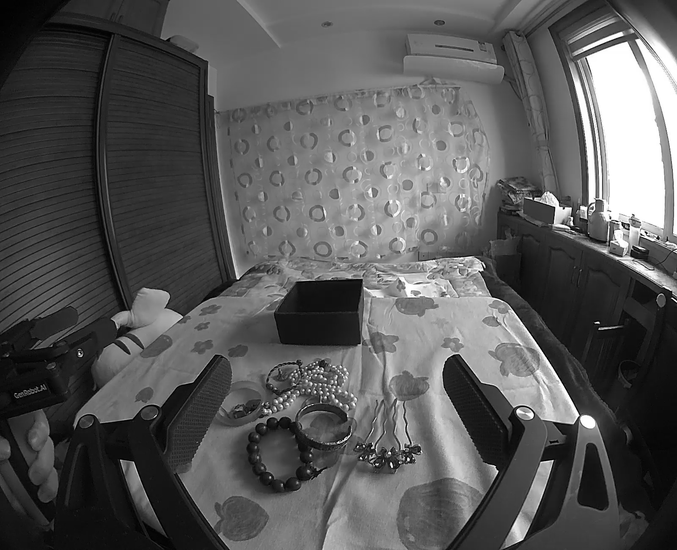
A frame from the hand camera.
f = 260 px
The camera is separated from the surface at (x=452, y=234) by 2.05 m.
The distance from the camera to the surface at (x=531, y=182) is 1.71 m.
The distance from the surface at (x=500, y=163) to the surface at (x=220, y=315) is 2.37 m.
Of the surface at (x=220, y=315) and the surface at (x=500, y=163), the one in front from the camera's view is the surface at (x=220, y=315).
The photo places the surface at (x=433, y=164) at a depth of 1.88 m.
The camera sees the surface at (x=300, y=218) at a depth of 2.22 m.
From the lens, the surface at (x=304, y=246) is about 2.31 m away.
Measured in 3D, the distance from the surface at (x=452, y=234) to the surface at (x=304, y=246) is 1.31 m.
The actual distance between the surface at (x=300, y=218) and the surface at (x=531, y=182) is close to 2.14 m.
